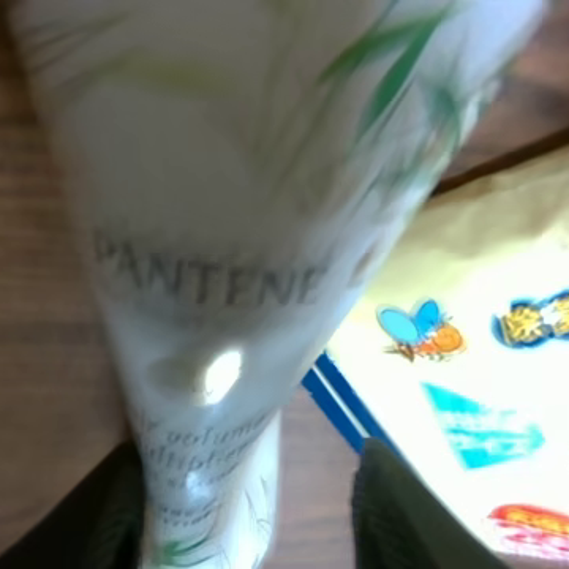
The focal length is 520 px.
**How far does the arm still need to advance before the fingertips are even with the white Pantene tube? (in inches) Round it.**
1 in.

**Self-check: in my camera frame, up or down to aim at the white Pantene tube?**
Up.

